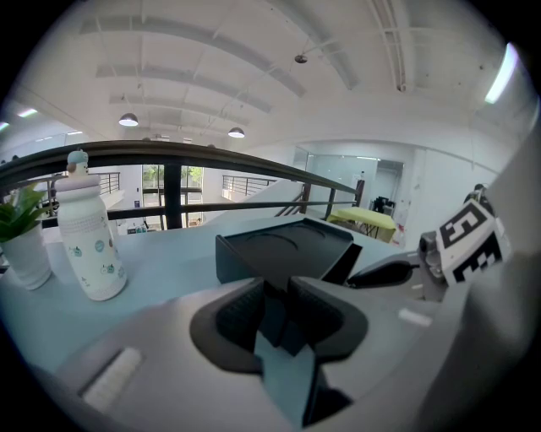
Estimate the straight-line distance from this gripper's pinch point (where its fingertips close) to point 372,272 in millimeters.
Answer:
142

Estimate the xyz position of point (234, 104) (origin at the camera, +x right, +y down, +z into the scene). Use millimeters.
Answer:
(-1384, -3842, 3435)

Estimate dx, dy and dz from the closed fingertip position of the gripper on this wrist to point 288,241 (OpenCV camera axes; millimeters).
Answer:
(17, -7, 117)

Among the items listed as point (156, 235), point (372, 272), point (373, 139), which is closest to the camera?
point (372, 272)

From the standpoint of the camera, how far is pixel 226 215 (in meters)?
2.00

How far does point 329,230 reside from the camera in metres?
0.30

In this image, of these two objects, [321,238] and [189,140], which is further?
[189,140]

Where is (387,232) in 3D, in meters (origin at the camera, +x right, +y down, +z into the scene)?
(1.097, 0.161, 1.005)

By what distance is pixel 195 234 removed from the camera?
352mm

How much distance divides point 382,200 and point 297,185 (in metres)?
5.78

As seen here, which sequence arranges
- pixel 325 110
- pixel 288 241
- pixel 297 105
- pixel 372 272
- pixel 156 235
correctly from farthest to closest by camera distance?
pixel 297 105, pixel 325 110, pixel 156 235, pixel 288 241, pixel 372 272

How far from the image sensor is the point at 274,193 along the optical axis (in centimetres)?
264.2

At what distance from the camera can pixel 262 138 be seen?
173.79 inches

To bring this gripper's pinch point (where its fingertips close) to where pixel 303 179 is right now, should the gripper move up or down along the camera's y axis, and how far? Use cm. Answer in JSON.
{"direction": "up", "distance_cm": 32.0}

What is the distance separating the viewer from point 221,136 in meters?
5.71

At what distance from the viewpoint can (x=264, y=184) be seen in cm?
468.1

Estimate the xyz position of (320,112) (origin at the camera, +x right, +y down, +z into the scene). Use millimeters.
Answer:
(1213, -2754, 2736)

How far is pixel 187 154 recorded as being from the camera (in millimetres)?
380

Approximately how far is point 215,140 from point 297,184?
17.425 feet

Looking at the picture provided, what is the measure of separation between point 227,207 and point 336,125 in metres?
3.41

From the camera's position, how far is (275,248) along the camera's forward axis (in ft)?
0.65

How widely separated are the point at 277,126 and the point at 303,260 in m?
4.80

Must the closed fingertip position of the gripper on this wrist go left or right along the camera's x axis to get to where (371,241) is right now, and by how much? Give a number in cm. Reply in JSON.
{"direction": "right", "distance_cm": 40.9}

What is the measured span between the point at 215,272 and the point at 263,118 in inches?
219.02

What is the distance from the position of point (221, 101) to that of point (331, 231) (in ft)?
17.21

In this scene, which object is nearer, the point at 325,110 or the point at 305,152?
the point at 325,110

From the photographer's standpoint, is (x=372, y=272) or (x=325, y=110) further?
(x=325, y=110)
